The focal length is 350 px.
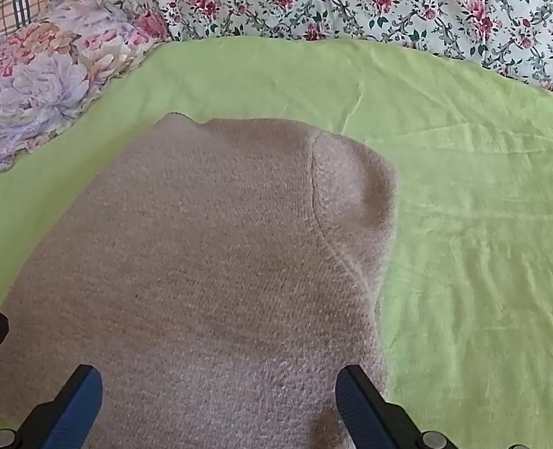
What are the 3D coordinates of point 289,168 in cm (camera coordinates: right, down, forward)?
(1.0, -3.8, 23.5)

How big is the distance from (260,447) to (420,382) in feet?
0.339

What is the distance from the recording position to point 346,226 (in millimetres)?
206

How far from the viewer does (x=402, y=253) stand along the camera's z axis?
246 mm

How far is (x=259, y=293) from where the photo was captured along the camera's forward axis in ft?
0.522

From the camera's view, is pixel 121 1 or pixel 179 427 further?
pixel 121 1

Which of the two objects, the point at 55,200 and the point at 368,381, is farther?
the point at 55,200

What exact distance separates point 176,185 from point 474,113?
34.7cm

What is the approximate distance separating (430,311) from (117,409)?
0.194 meters

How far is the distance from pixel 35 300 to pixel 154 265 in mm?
77

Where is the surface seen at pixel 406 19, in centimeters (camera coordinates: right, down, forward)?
(19.2, -29.0, 40.1)

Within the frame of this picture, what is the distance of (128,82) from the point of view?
19.70 inches

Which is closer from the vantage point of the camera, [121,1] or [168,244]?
[168,244]

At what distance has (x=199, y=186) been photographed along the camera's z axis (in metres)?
0.228

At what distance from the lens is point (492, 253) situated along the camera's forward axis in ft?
0.796

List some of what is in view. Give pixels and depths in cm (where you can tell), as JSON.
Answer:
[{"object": "lilac floral cushion", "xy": [36, 80], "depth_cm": 43.7}, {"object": "green sheet", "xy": [519, 299]}, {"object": "taupe knitted garment", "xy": [222, 310], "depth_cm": 15.5}]

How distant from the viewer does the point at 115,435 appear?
0.396 ft

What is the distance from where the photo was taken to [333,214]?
216 mm
